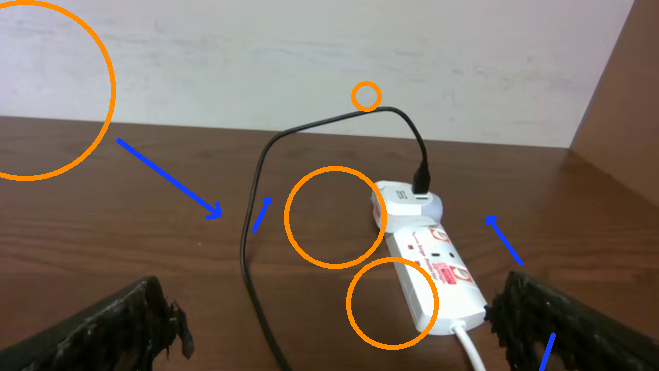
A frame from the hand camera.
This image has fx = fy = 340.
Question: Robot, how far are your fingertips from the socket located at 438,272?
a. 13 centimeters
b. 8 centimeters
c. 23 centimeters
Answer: c

